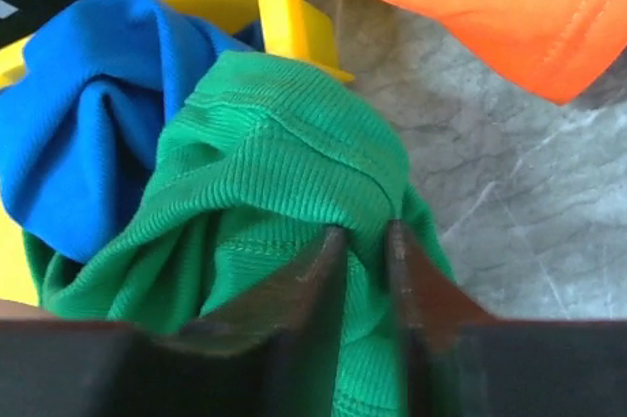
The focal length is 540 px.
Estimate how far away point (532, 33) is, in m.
0.16
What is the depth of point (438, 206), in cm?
22.8
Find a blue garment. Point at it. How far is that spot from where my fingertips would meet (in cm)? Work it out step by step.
Where the fingertips would meet: at (366, 232), depth ≈ 14.9 cm
Blue garment: at (67, 135), depth ≈ 20.1 cm
Ahead = object depth - fingertip depth = 20.1 - 14.9 = 5.2 cm
Right of the fingertips ≈ -11.5 cm
Down from the fingertips ≈ -3.0 cm
Distance = √(ahead² + right² + down²) = √(5.2² + (-11.5)² + (-3.0)²) = 13.0 cm
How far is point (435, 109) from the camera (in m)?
0.23
